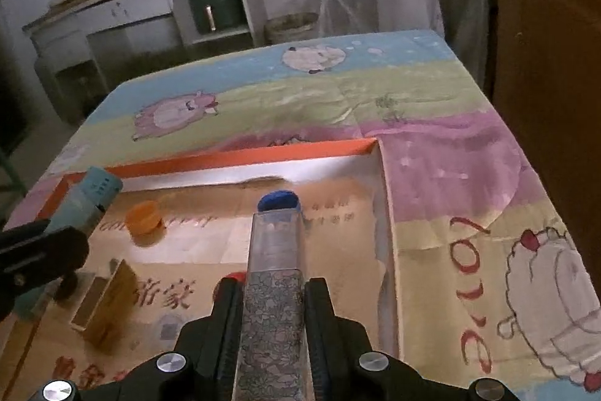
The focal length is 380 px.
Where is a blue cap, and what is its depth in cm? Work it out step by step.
Location: (281, 198)
Edge pixels: (259, 201), (298, 199)
Apparent size = sqrt((298 - 259)^2 + (201 - 199)^2) = 39 px
True size: about 2.8 cm
Depth = focal length * true size / apparent size = 380 * 2.8 / 39 = 27.3 cm
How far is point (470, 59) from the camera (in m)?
1.263
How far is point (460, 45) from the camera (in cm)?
131.5
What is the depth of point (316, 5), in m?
1.866
